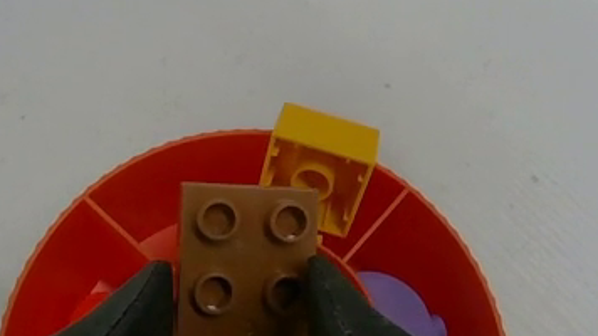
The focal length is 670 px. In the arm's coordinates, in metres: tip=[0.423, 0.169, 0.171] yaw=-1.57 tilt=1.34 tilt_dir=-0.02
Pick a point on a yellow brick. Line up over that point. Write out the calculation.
Yellow brick: pixel (321, 163)
Going straight down, the gripper lands at: (240, 273)
Gap right in the picture: about 0.026 m
Gap up in the picture: about 0.047 m
Picture right, in the arm's axes = (cos(yaw), sin(yaw)) = (cos(-1.57), sin(-1.57)) = (0.001, -1.000)
Picture up, in the arm's axes = (-sin(yaw), cos(yaw)) = (1.000, 0.001)
Move = gap right * picture right + gap up * picture up = 0.026 * (0.001, -1.000) + 0.047 * (1.000, 0.001) = (0.047, -0.026) m
Goal = tip + move = (0.423, 0.169) + (0.047, -0.026) = (0.470, 0.143) m
Distance to move = sqrt(0.047^2 + (-0.026)^2) = 0.054 m
Lined up before moving (within 0.02 m)? 0.054 >= 0.02, so no
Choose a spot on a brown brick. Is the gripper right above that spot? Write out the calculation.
Brown brick: pixel (246, 318)
Going straight down, the gripper lands at: (240, 273)
Gap right in the picture: about 0.001 m
Gap up in the picture: about -0.012 m
Picture right, in the arm's axes = (cos(yaw), sin(yaw)) = (cos(-1.57), sin(-1.57)) = (0.001, -1.000)
Picture up, in the arm's axes = (-sin(yaw), cos(yaw)) = (1.000, 0.001)
Move = gap right * picture right + gap up * picture up = 0.001 * (0.001, -1.000) + (-0.012) * (1.000, 0.001) = (-0.012, -0.001) m
Goal = tip + move = (0.423, 0.169) + (-0.012, -0.001) = (0.411, 0.168) m
Distance to move = sqrt((-0.012)^2 + (-0.001)^2) = 0.012 m
Lined up (within 0.02 m)? 0.012 < 0.02, so yes
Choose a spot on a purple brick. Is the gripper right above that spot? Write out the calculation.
Purple brick: pixel (413, 313)
Going straight down, the gripper lands at: (240, 273)
Gap right in the picture: about 0.056 m
Gap up in the picture: about 0.006 m (as if seen from straight overhead; perspective puts the point's pixel below the landing spot)
Picture right, in the arm's axes = (cos(yaw), sin(yaw)) = (cos(-1.57), sin(-1.57)) = (0.001, -1.000)
Picture up, in the arm's axes = (-sin(yaw), cos(yaw)) = (1.000, 0.001)
Move = gap right * picture right + gap up * picture up = 0.056 * (0.001, -1.000) + 0.006 * (1.000, 0.001) = (0.006, -0.056) m
Goal = tip + move = (0.423, 0.169) + (0.006, -0.056) = (0.429, 0.113) m
Distance to move = sqrt(0.006^2 + (-0.056)^2) = 0.056 m
Lined up (within 0.02 m)? 0.056 >= 0.02, so no
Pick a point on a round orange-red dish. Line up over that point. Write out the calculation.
Round orange-red dish: pixel (78, 267)
Going straight down, the gripper lands at: (240, 273)
Gap right in the picture: about -0.048 m
Gap up in the picture: about 0.023 m
Picture right, in the arm's axes = (cos(yaw), sin(yaw)) = (cos(-1.57), sin(-1.57)) = (0.001, -1.000)
Picture up, in the arm's axes = (-sin(yaw), cos(yaw)) = (1.000, 0.001)
Move = gap right * picture right + gap up * picture up = -0.048 * (0.001, -1.000) + 0.023 * (1.000, 0.001) = (0.023, 0.048) m
Goal = tip + move = (0.423, 0.169) + (0.023, 0.048) = (0.446, 0.217) m
Distance to move = sqrt(0.023^2 + 0.048^2) = 0.053 m
Lined up before moving (within 0.02 m)? 0.053 >= 0.02, so no
